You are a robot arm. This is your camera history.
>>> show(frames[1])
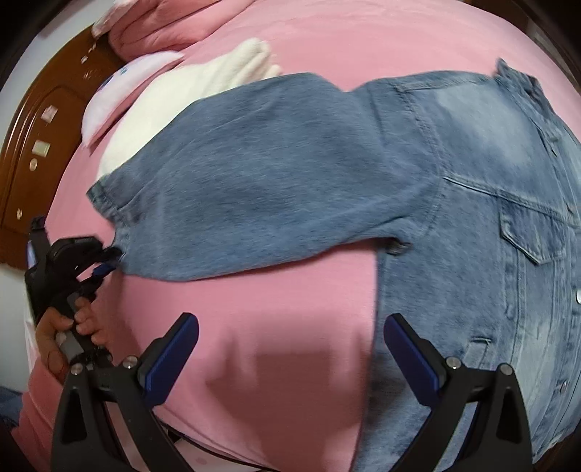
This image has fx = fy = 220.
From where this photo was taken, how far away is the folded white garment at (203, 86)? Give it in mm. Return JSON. {"value_mm": 196}
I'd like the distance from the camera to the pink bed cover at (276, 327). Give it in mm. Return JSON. {"value_mm": 175}
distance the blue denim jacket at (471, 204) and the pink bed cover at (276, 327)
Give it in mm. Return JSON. {"value_mm": 207}
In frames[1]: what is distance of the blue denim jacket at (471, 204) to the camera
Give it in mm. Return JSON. {"value_mm": 149}
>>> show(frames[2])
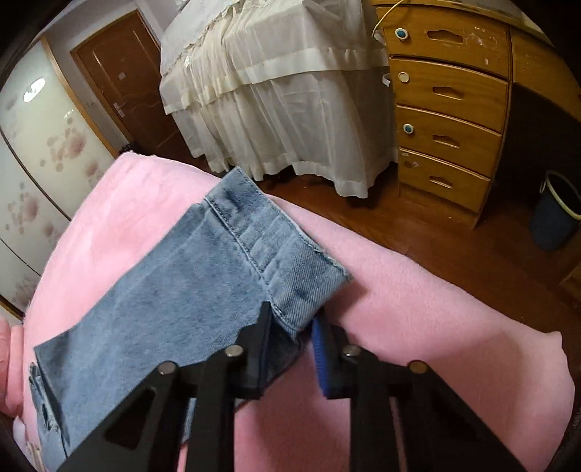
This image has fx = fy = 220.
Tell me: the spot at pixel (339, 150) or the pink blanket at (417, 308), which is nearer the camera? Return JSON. {"value": "pink blanket at (417, 308)"}
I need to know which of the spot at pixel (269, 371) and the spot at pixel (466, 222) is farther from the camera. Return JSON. {"value": "spot at pixel (466, 222)"}
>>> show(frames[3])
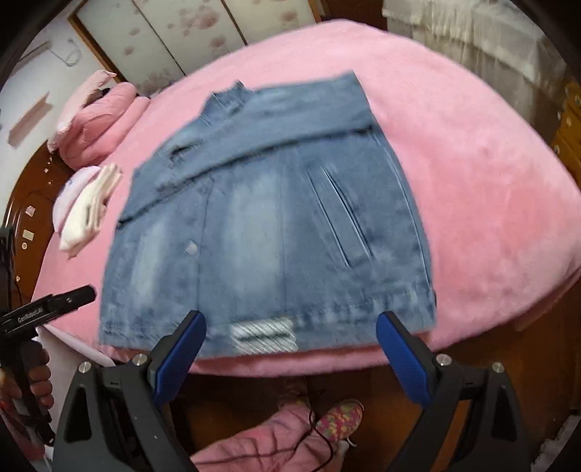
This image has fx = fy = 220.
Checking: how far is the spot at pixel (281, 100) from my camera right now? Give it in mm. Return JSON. {"value_mm": 391}
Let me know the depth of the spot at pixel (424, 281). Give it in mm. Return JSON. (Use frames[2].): {"value_mm": 103}
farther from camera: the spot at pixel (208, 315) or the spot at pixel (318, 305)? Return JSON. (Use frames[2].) {"value": "spot at pixel (208, 315)"}
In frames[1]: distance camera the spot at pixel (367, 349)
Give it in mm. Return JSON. {"value_mm": 150}
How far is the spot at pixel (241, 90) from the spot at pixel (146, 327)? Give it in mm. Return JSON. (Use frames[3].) {"value_mm": 568}
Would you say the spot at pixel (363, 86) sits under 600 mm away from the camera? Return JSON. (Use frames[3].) {"value": true}
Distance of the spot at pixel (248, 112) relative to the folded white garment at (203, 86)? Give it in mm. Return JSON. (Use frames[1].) {"value_mm": 85}
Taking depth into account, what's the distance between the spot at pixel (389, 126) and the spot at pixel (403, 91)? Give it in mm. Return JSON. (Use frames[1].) {"value_mm": 76}
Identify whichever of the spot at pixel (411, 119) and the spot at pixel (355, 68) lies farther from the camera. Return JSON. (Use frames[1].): {"value": "spot at pixel (355, 68)"}
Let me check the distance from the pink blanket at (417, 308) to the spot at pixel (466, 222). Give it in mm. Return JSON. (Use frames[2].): {"value_mm": 754}
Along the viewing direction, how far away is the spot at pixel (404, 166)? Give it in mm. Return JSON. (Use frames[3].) {"value_mm": 238}
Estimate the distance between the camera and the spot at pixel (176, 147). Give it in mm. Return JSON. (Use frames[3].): {"value_mm": 447}
